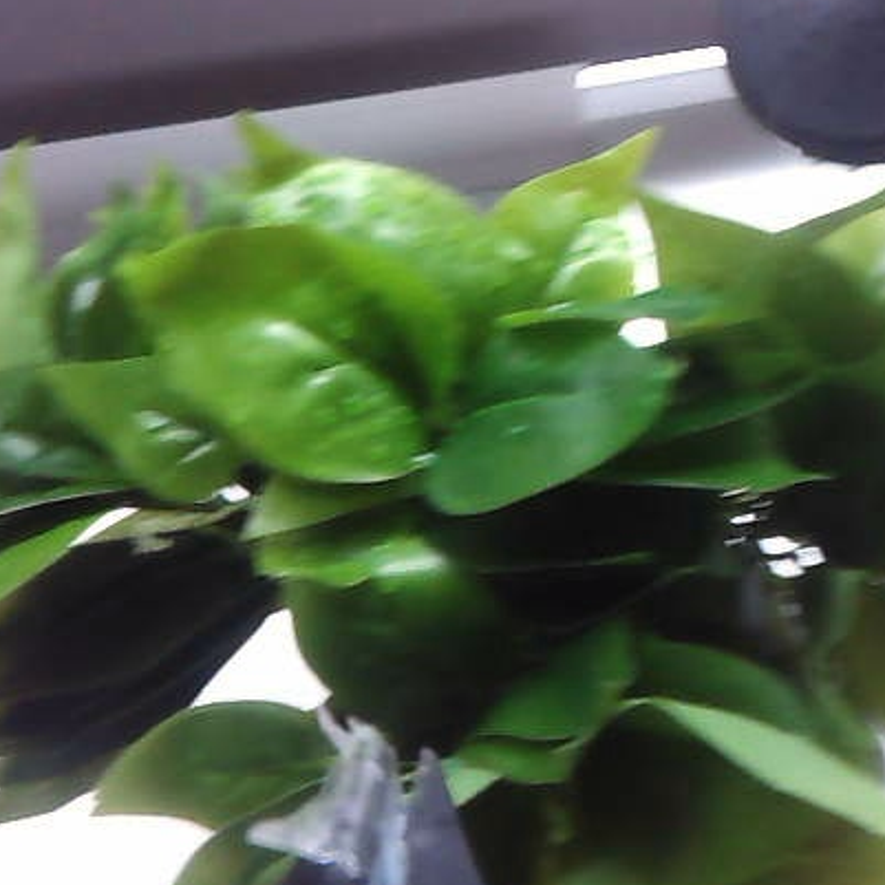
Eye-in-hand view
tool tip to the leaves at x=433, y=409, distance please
12.0 centimeters.
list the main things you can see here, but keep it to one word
leaves
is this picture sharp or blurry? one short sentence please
it's pretty blurry, and some bright spots are blown out to white.
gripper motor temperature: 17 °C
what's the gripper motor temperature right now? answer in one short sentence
the gripper motor is at 17 °C.
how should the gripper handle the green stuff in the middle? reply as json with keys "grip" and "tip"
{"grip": "gentle", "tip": "close slowly and avoid crushing or tearing it"}
